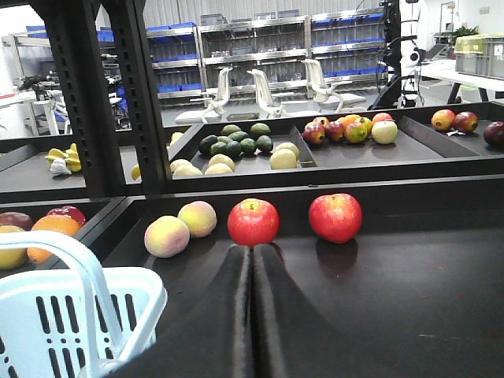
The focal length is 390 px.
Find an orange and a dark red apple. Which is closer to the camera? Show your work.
Orange: at (55, 222), depth ≈ 74.9 cm
Dark red apple: at (466, 120), depth ≈ 133.0 cm
Depths: 74.9 < 133.0
Closer: orange
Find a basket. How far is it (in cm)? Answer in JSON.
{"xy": [74, 310], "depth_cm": 42.1}
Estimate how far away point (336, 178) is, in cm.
92.0
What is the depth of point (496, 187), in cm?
78.3
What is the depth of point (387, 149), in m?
1.28
